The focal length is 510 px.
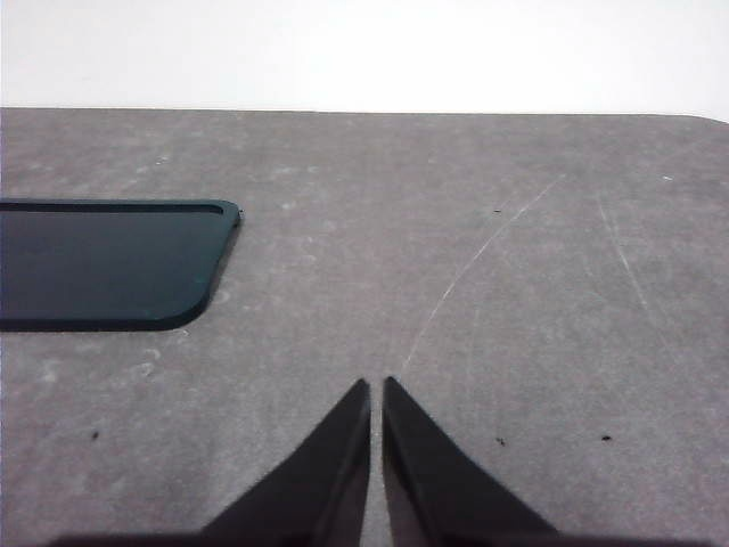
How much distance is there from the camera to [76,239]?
1.285ft

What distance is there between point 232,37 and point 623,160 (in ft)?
1.62

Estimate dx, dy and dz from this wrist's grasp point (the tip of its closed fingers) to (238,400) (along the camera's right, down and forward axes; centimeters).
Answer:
(-7.2, 3.8, 14.6)

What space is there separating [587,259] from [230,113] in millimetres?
491

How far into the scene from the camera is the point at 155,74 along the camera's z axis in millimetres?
671

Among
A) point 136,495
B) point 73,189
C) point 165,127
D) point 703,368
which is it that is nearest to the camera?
point 136,495

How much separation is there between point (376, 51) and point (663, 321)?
0.49 meters

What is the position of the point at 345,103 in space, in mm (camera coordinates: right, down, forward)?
(-38, -230, 699)

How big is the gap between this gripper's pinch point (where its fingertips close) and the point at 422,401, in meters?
0.16

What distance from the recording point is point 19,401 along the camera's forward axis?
0.27 meters

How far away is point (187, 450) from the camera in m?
0.24

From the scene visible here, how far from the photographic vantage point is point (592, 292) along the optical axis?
0.36 metres

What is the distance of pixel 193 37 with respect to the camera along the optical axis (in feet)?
2.13

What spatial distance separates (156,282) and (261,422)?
0.14 meters

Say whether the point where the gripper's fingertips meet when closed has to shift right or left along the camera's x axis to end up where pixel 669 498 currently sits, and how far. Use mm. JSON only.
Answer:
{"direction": "right", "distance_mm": 130}

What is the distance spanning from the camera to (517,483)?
233 mm

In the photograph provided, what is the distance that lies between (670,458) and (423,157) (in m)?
0.40

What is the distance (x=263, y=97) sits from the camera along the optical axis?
69.0 cm

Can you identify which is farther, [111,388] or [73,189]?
[73,189]

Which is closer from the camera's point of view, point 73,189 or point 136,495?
point 136,495

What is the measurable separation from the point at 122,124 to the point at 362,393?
633mm

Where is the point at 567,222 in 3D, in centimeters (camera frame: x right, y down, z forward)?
(16.9, -4.3, 44.7)

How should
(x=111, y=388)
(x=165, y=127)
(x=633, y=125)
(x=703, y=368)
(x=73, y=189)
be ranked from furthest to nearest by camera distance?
(x=633, y=125) > (x=165, y=127) > (x=73, y=189) > (x=703, y=368) > (x=111, y=388)

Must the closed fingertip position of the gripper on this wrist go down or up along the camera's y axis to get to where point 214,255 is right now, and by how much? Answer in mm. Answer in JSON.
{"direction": "up", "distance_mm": 41}

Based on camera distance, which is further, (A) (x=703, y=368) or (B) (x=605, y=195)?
(B) (x=605, y=195)

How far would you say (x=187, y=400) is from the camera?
0.27 meters

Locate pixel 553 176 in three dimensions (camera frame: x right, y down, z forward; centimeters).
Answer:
(18.5, -9.9, 53.3)
